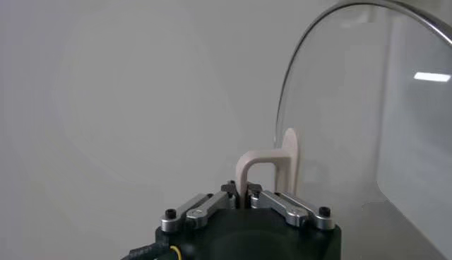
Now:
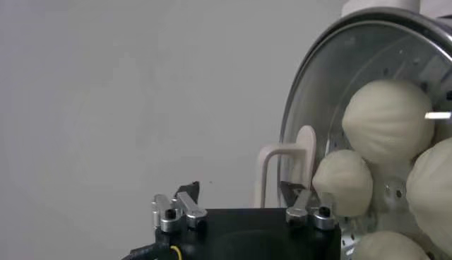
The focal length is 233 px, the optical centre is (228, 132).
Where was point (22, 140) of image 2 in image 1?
out of view
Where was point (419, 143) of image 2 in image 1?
out of view
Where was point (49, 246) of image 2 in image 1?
[117, 81]
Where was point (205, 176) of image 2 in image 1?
out of view
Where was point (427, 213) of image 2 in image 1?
out of view
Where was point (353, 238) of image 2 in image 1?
out of view
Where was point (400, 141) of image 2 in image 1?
out of view
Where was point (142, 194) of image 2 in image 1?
[181, 21]
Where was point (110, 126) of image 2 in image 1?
out of view
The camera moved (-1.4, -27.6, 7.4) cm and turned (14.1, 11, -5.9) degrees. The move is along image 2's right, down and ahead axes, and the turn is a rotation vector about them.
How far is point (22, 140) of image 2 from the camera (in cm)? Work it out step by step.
Match in image 1: out of view, so can't triangulate
Estimated depth ≈ 48.7 cm
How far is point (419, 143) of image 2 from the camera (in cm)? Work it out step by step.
Match in image 1: out of view, so can't triangulate
Estimated depth ≈ 18.4 cm
